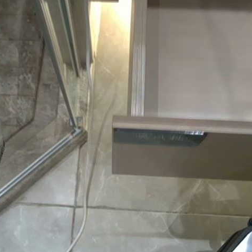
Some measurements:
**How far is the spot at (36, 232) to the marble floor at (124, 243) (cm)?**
17.6 cm.

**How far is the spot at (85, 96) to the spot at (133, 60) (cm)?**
34.0 cm.

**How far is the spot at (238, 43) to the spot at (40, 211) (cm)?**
47.8 cm.

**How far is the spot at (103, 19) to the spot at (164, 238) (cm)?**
52.8 cm.

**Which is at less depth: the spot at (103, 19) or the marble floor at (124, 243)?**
The marble floor at (124, 243).

